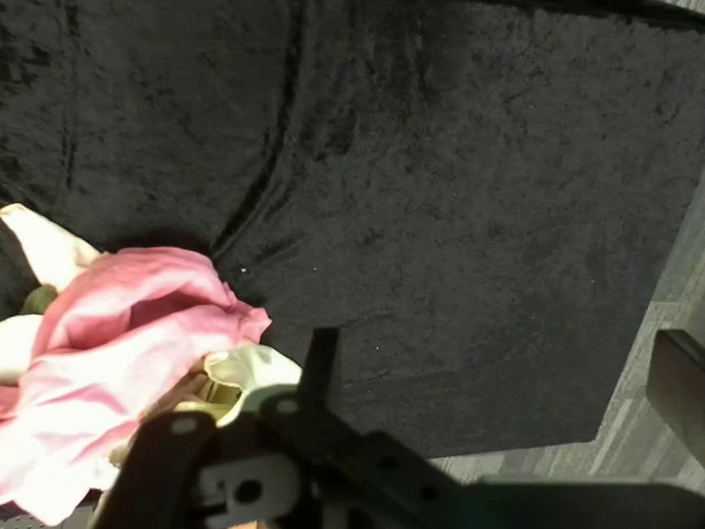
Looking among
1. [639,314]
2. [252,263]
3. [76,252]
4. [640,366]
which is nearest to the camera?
[76,252]

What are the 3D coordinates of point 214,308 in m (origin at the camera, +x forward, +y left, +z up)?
(0.551, 0.129, -0.041)

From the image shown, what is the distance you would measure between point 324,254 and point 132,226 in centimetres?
19.1

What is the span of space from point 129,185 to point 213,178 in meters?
0.075

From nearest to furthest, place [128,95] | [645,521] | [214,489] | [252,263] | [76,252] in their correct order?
1. [645,521]
2. [214,489]
3. [128,95]
4. [76,252]
5. [252,263]

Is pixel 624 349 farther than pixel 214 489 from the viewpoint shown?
Yes

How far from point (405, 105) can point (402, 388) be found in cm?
36.7

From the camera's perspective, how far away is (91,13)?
476 mm

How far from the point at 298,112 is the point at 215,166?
93 millimetres

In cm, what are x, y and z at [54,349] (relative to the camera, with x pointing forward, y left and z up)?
(48.2, 23.9, -6.8)

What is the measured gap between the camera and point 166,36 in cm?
49.5

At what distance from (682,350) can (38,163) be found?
53.5 cm

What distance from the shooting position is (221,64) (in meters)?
0.514

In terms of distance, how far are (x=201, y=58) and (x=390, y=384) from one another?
0.441 m

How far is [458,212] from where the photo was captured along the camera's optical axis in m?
0.638

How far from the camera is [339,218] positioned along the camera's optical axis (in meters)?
0.611

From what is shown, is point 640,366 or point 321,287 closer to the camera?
point 321,287

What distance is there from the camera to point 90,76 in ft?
1.634

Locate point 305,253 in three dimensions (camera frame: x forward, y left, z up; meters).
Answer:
(0.622, 0.050, 0.011)

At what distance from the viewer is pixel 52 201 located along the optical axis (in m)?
0.542

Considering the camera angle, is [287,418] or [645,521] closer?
[645,521]

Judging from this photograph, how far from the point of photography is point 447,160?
60.4 cm

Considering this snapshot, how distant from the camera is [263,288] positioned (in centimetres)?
63.3
